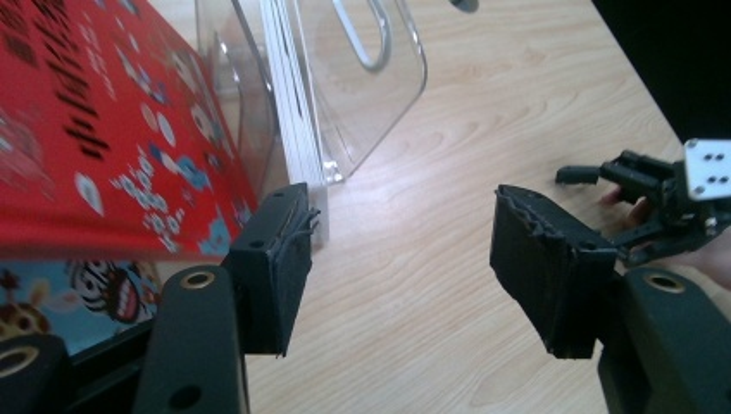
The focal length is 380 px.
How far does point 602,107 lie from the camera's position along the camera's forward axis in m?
0.487

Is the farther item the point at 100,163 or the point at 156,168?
the point at 156,168

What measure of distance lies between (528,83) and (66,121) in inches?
18.07

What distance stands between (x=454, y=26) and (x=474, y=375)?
0.373m

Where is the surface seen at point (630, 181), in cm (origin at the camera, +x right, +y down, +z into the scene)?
(25.7, -2.4, 36.1)

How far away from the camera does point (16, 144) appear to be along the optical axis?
9.6 cm

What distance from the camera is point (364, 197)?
12.74 inches

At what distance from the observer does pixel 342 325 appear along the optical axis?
0.282m

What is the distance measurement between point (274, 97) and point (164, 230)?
78mm

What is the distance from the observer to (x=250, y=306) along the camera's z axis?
0.073 metres

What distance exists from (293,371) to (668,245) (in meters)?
0.330

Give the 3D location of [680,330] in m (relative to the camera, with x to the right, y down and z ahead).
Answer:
(0.046, 0.018, 0.055)

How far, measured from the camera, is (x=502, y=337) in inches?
12.86

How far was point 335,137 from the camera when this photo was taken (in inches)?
12.80

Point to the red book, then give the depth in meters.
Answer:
[102, 130], 0.134 meters

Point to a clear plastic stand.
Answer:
[380, 78]

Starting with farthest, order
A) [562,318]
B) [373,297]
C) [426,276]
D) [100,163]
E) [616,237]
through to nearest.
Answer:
[616,237] → [426,276] → [373,297] → [100,163] → [562,318]

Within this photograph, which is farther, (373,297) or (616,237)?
(616,237)

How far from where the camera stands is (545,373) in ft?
1.084
